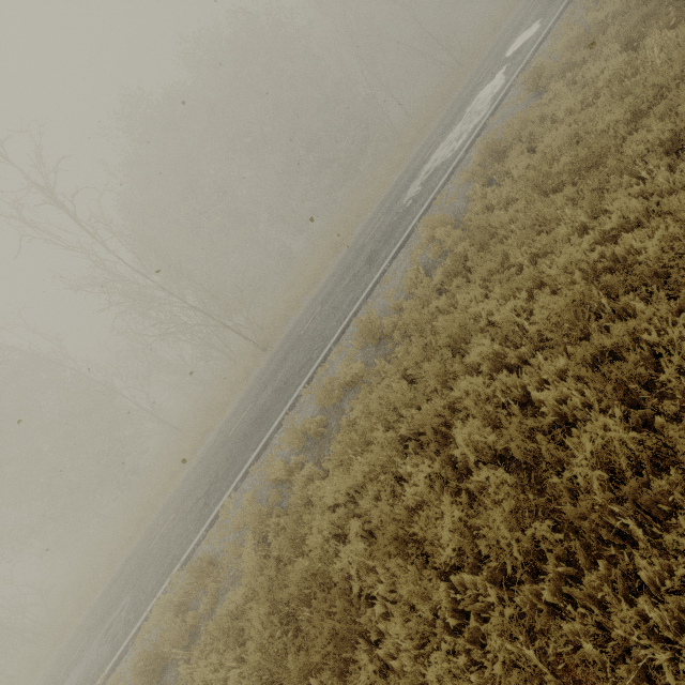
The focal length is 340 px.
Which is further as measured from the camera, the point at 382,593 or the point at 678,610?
the point at 382,593

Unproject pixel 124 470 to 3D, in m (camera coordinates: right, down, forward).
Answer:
(-16.75, 9.84, 26.34)

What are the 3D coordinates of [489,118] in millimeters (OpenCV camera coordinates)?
(5260, -8015, 12242)

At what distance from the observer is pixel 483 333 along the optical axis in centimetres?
582

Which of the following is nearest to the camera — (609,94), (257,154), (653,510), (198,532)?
(653,510)

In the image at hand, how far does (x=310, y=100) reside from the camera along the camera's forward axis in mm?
28844

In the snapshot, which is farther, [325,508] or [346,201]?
[346,201]

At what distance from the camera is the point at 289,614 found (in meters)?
4.96

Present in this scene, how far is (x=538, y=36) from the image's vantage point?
13.4 m

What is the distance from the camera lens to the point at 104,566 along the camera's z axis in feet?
58.0

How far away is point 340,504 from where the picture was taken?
19.9 ft

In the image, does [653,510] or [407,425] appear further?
[407,425]

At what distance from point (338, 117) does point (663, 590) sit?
34.8 metres

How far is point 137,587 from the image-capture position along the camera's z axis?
11375 mm

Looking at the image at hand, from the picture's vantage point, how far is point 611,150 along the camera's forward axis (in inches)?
218

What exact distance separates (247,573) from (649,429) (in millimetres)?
6681

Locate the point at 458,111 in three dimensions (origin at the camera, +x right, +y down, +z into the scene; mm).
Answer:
(5483, -10891, 16172)

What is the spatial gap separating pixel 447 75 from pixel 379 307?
87.6 feet

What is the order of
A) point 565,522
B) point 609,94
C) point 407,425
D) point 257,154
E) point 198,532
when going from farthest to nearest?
1. point 257,154
2. point 198,532
3. point 609,94
4. point 407,425
5. point 565,522

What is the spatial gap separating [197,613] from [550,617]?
301 inches

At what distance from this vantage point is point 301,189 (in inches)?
1296

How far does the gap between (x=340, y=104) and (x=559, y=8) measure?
19.3 meters

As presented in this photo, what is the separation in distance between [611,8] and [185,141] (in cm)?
2883
